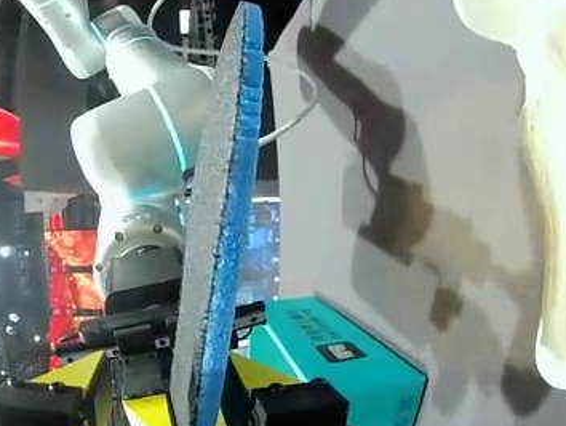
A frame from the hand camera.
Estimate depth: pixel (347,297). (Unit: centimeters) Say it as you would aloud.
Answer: Fifty-five centimetres.
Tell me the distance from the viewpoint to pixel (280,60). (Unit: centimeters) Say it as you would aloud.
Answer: Eighty-two centimetres.
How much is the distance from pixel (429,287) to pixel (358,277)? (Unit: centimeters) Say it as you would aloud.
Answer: Seventeen centimetres.
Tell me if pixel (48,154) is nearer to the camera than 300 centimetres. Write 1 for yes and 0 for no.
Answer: 1
